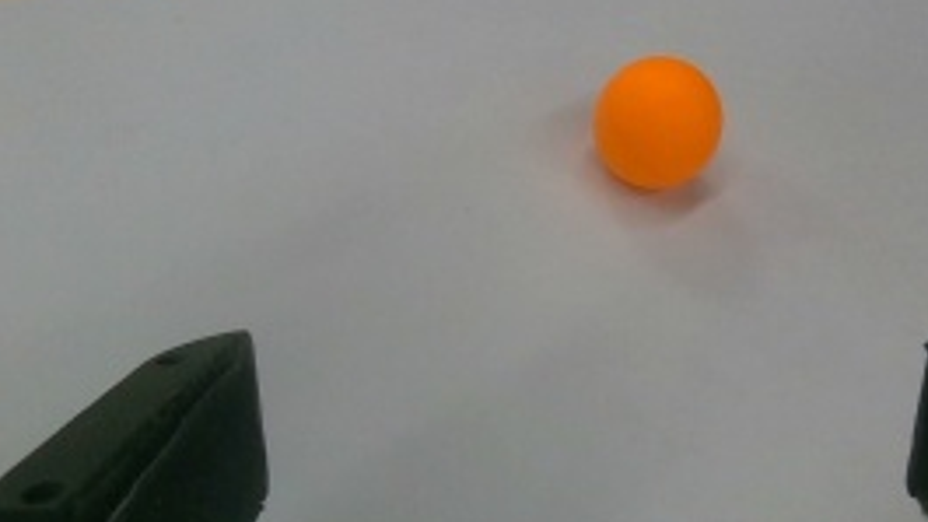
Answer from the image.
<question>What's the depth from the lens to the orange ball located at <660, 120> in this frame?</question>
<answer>22.3 cm</answer>
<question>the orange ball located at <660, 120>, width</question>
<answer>3.9 cm</answer>
